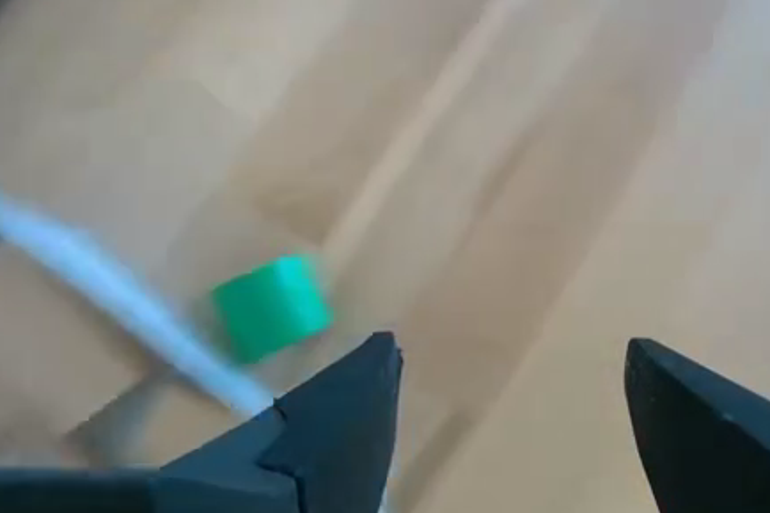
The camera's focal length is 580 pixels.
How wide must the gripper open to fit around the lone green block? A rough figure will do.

About 4 cm.

